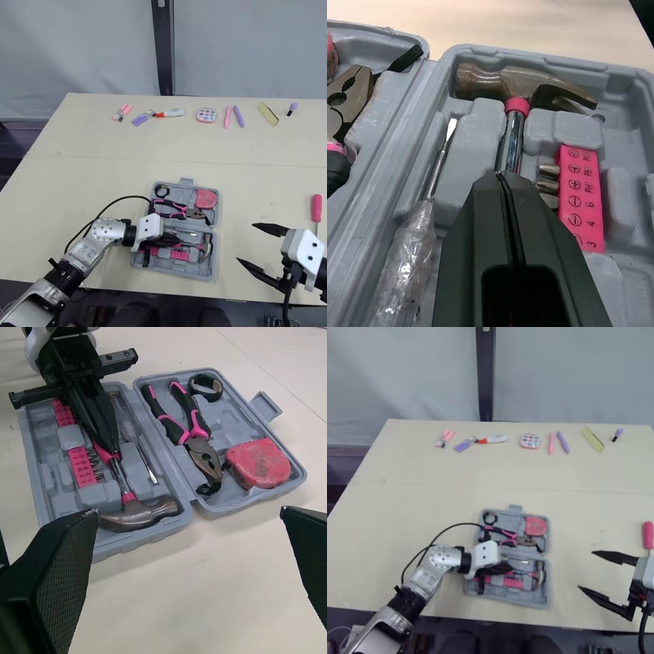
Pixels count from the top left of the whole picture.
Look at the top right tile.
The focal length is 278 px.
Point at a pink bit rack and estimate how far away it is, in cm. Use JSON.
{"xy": [578, 196], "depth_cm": 10.9}
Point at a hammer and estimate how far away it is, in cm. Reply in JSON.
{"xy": [523, 83], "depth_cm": 14.6}
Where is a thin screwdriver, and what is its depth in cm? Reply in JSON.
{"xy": [432, 189], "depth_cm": 11.3}
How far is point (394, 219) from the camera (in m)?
0.102
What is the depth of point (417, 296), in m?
0.090
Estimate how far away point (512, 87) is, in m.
0.145
